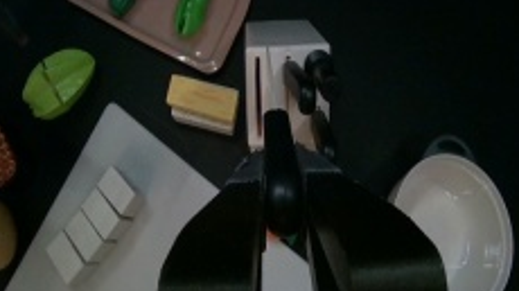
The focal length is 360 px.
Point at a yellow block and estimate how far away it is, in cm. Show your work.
Position in the image: (217, 102)
Edge pixels: (168, 91), (235, 108)
Apparent size = √((235 − 168)² + (108 − 91)²) = 69 px
True size ≈ 7.8 cm
Distance = focal length × true size / apparent size = 360 × 7.8 / 69 = 40.7 cm
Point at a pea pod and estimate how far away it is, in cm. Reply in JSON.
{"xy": [192, 5], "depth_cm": 41.8}
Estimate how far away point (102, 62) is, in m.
0.438
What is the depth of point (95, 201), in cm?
36.1
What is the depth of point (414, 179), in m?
0.367
